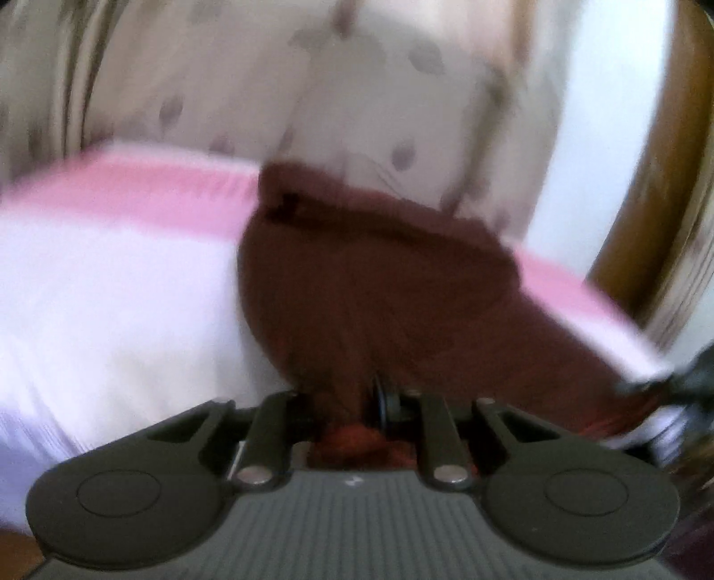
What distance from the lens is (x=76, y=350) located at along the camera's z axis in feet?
0.47

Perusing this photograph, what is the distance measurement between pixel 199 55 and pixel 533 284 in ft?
2.51

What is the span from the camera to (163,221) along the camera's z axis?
31.4 cm

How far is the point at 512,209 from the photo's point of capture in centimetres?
77.3

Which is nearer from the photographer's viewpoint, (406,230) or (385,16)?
(406,230)

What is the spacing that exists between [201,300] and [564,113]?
893mm

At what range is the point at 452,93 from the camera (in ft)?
2.00

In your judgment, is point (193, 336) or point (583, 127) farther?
point (583, 127)

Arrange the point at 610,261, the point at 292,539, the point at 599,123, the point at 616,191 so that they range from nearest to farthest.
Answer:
the point at 292,539
the point at 599,123
the point at 616,191
the point at 610,261

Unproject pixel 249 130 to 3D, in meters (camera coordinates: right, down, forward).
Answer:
(-0.213, -0.322, 0.594)

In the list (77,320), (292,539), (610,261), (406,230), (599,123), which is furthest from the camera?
(610,261)

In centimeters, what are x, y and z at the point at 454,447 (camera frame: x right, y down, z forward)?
(2.2, 3.5, 6.7)

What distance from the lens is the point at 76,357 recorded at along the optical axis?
0.454 feet

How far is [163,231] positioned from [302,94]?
43.4 cm

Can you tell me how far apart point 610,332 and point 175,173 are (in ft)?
2.61

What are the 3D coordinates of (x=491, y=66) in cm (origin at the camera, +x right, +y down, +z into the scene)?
(30.3, -50.1, 57.5)

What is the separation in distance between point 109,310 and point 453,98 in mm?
718

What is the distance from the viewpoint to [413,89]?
598mm

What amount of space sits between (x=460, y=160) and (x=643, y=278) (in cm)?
105.9

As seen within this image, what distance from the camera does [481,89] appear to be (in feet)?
1.99

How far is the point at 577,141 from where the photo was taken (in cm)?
68.6

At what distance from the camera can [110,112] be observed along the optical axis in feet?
1.53
